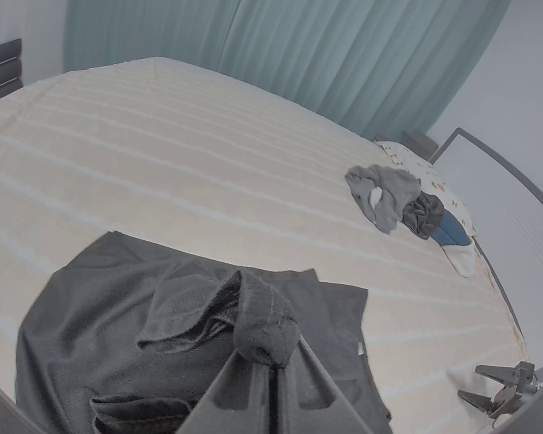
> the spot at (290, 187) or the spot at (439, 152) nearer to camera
spot at (290, 187)
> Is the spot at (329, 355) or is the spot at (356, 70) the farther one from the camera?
spot at (356, 70)
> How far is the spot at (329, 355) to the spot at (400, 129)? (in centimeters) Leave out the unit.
182.7
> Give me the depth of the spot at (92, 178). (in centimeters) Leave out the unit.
23.8
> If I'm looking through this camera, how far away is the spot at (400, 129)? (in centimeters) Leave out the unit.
144.1
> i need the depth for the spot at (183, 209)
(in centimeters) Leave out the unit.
26.8
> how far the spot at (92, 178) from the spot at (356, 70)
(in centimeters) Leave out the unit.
156.9
